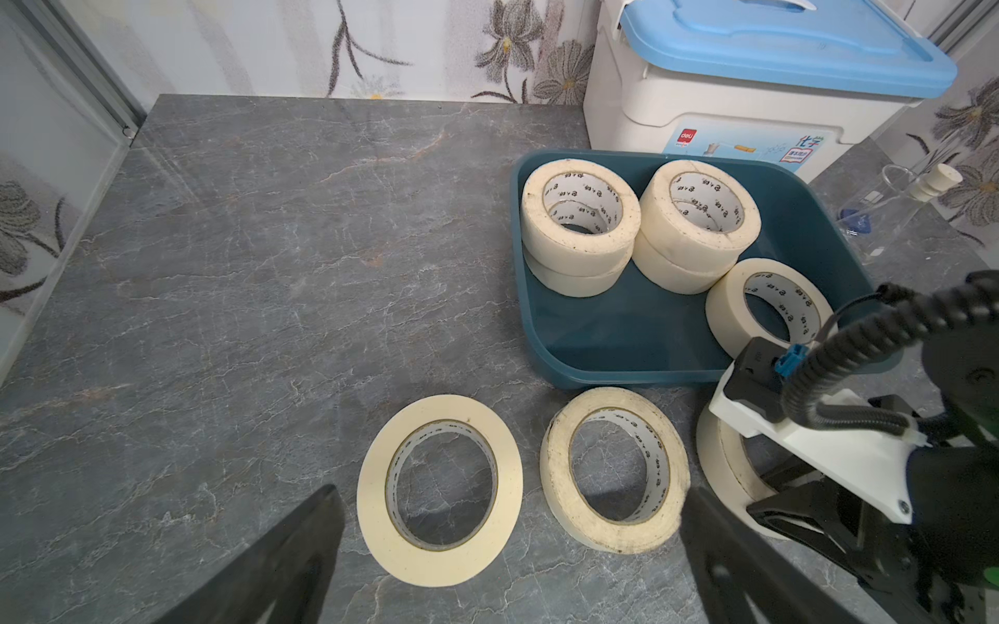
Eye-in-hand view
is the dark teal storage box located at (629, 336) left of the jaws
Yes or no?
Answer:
no
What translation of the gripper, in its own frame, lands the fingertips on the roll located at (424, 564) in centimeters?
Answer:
5 left, then 15 down, then 7 forward
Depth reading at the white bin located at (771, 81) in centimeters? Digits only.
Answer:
32
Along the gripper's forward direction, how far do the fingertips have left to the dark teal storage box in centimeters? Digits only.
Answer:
25
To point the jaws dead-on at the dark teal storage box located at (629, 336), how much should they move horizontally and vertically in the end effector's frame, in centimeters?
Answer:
13 right, then 10 down
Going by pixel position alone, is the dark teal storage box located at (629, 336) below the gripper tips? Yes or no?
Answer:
no
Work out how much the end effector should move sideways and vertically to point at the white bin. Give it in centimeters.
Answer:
24 right, then 12 up
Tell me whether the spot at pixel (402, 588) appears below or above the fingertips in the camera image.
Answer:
below
